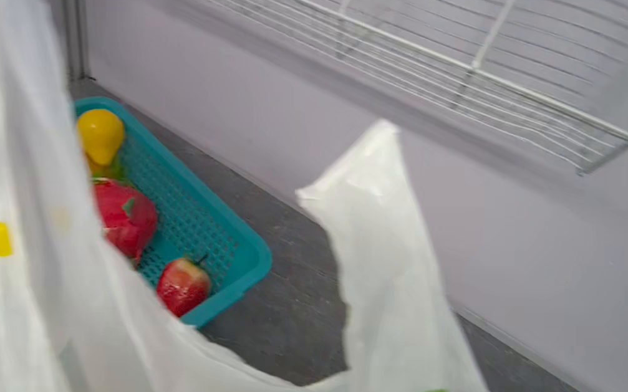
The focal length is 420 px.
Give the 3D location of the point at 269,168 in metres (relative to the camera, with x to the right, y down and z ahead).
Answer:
(-0.078, -0.041, 0.687)

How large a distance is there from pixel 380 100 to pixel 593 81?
200mm

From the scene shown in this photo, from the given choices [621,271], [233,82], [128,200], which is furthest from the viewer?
[233,82]

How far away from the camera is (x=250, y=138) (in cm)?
67.8

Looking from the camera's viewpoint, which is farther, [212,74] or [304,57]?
[212,74]

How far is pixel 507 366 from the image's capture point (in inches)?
22.42

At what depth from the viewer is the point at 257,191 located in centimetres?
66.1

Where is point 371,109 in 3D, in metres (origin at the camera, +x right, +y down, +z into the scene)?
(0.065, -0.101, 0.582)

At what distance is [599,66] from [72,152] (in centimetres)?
47.7

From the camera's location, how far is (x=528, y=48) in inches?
18.88

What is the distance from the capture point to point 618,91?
1.463 ft

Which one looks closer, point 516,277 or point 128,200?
point 128,200

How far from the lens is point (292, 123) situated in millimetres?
637

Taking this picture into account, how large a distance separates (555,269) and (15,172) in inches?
23.15

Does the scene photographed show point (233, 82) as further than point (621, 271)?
Yes

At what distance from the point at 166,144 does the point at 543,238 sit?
53.5cm

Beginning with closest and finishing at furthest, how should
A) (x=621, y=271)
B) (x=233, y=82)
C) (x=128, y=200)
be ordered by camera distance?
(x=128, y=200) → (x=621, y=271) → (x=233, y=82)

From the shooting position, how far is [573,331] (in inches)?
23.23

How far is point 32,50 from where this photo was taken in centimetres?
10.8

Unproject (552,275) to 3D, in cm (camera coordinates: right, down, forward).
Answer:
(26.7, 9.1, 57.2)

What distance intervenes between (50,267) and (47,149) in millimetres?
43

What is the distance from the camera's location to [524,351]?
0.606 meters

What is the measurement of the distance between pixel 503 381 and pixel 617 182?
0.765 feet
